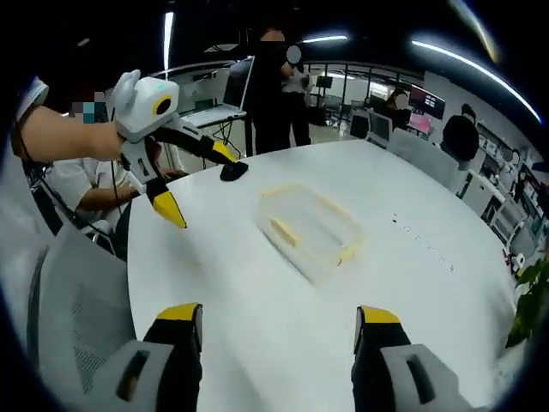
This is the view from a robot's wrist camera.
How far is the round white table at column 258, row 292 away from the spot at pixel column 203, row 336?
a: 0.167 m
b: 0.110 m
b
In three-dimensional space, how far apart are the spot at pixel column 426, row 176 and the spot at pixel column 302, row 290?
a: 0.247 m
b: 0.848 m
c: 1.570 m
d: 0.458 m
b
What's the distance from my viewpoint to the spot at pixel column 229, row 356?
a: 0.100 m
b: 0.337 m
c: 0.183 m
c
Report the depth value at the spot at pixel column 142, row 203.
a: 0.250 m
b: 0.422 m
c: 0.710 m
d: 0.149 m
b
